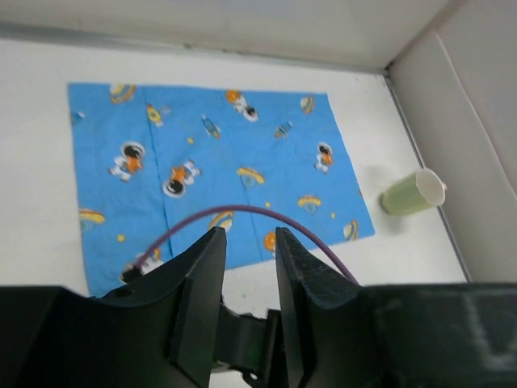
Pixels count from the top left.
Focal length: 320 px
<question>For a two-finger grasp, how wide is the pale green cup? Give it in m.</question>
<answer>0.078 m</answer>
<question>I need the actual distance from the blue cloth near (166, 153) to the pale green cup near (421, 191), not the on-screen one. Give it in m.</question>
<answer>0.507 m</answer>
